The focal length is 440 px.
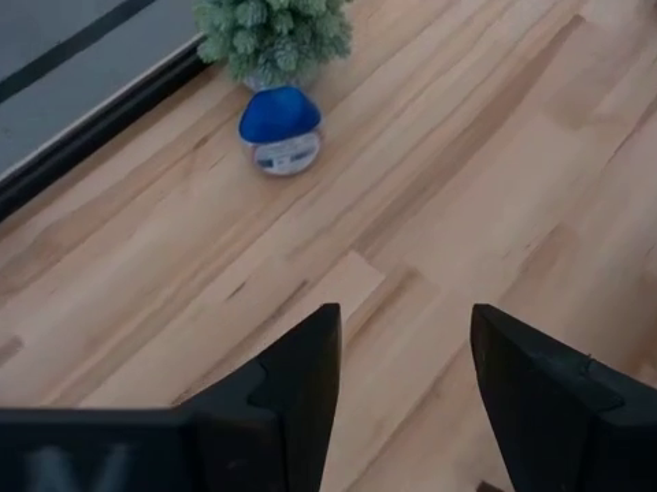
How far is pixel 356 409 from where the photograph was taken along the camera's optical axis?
1.240ft

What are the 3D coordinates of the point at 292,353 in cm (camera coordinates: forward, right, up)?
(7.7, -0.6, -1.9)

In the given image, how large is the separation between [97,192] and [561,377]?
462mm

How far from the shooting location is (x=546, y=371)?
0.222 feet

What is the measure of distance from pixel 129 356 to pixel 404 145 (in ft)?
1.072

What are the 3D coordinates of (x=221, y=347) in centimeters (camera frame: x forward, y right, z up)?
(39.6, -9.3, -8.9)

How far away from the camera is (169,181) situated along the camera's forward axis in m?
0.448

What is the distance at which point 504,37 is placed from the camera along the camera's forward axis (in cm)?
50.9

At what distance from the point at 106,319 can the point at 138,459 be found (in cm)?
41.3

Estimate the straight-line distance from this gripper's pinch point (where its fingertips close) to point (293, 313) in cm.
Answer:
30.4

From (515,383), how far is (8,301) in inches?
17.93

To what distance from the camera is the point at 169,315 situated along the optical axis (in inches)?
15.97

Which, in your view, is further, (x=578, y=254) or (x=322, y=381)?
(x=578, y=254)

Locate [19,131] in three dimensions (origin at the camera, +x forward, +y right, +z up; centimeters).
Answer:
(145.4, -94.7, 35.3)

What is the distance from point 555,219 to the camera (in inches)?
17.08

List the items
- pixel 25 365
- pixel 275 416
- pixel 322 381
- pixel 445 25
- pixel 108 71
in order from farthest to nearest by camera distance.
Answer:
pixel 108 71, pixel 445 25, pixel 25 365, pixel 322 381, pixel 275 416

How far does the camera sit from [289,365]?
0.072 metres

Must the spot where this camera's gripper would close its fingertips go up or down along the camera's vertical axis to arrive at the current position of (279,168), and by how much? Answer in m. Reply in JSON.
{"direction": "up", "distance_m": 0.093}

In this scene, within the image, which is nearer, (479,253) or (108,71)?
(479,253)

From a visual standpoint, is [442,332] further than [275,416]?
Yes

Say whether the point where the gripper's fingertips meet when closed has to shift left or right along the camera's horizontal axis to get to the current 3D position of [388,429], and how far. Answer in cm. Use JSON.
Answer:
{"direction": "right", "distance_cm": 3.1}

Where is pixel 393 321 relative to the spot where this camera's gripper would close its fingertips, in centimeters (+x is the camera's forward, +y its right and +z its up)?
(29.4, 4.0, -4.9)

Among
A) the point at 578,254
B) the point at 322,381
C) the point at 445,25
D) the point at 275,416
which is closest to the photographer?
the point at 275,416

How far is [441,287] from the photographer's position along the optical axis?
0.412m

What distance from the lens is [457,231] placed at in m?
0.430

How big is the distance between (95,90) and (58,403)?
1392 mm

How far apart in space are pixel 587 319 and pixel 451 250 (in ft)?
0.479
